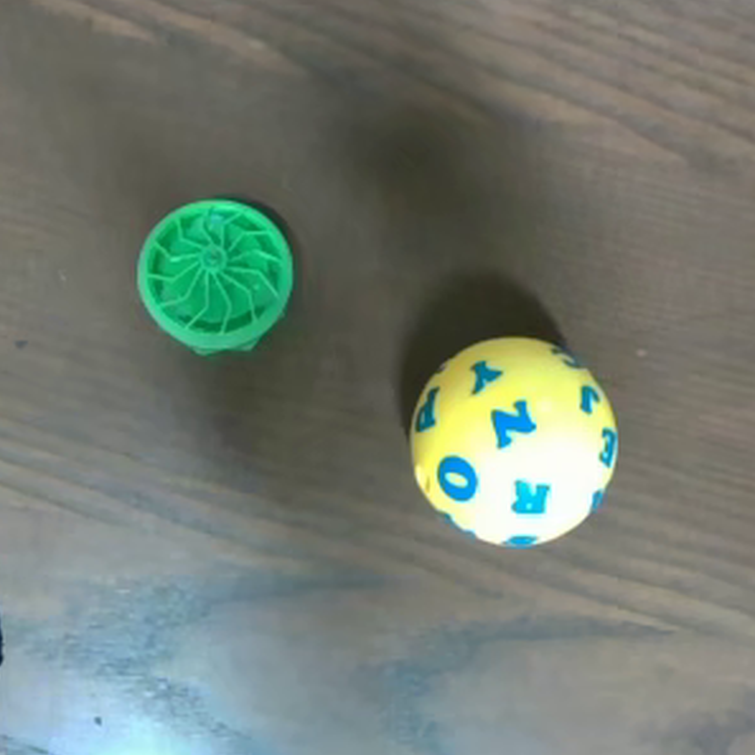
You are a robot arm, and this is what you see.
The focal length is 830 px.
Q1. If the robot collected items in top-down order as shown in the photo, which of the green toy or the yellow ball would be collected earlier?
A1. the green toy

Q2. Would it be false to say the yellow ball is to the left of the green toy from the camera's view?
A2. yes

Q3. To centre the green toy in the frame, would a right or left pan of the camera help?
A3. left

